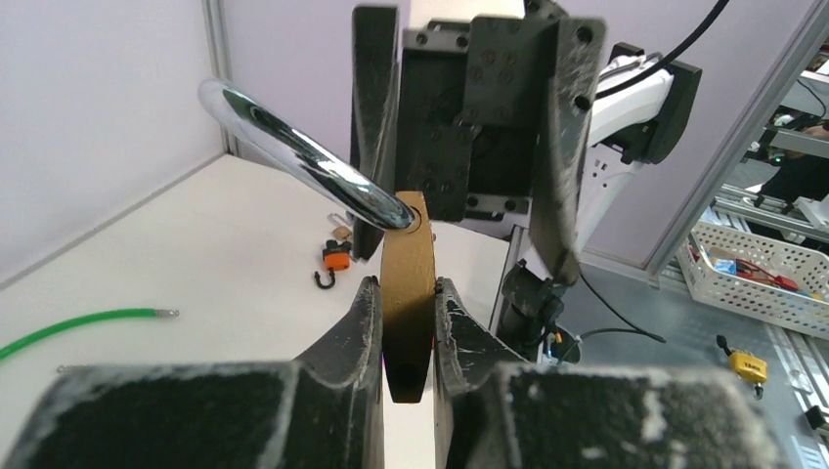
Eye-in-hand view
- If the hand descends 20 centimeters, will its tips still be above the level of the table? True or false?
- true
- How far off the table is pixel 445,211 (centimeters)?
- roughly 41.4 centimeters
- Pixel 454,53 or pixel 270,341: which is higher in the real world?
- pixel 454,53
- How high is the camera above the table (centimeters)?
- roughly 53.5 centimeters
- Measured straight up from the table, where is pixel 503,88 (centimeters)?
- roughly 47.2 centimeters
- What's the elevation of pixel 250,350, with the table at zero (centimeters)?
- roughly 0.0 centimeters
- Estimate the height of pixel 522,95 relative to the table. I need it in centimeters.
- roughly 47.1 centimeters
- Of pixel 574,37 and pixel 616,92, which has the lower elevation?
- pixel 616,92
